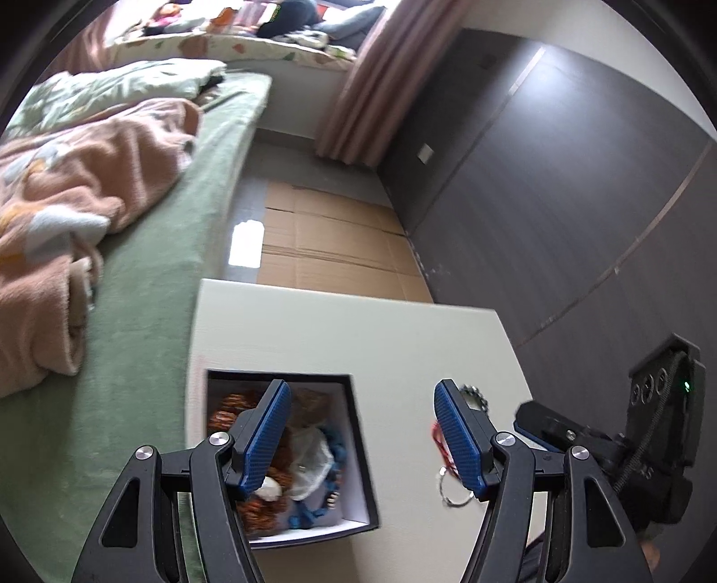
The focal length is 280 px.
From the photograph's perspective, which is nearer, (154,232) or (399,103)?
(154,232)

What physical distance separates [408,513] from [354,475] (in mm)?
91

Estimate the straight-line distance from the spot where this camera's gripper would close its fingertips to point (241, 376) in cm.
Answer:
8.4

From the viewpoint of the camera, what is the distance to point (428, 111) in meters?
1.183

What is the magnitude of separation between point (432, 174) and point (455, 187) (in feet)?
0.638

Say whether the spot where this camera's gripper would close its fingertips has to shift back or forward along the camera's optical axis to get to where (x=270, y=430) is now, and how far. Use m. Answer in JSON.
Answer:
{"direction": "back", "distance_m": 0.042}

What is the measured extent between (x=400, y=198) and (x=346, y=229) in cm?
43.5

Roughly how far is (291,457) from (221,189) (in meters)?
0.399

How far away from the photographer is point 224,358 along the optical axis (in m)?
0.220

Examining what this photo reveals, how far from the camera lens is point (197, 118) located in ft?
1.222

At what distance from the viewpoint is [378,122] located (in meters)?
1.313

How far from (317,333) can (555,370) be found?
26.88 inches

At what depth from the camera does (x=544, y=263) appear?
2.188 feet

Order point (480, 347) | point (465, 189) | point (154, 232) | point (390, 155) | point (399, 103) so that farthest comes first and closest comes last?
point (390, 155) > point (399, 103) > point (465, 189) > point (480, 347) > point (154, 232)

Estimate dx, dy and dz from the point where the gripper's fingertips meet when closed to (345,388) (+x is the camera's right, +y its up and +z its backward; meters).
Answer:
(-0.011, -0.021, -0.065)

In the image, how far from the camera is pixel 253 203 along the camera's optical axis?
1032 millimetres

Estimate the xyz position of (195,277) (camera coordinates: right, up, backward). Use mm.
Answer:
(-178, 37, -256)

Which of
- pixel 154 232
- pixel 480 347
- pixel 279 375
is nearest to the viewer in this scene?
pixel 279 375

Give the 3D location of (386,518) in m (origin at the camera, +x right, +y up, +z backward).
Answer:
(0.022, -0.181, -0.192)

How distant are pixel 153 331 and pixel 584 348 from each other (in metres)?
0.840

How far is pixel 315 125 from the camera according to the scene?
4.474ft

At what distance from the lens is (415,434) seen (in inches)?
10.05

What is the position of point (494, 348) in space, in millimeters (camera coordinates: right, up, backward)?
(203, -56, -382)

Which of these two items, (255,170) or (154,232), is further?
(255,170)

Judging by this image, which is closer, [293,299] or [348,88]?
[293,299]

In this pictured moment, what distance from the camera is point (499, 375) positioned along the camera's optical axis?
35.4 centimetres

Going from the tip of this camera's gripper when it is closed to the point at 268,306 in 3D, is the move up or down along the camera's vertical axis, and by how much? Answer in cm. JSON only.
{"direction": "up", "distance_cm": 4.0}
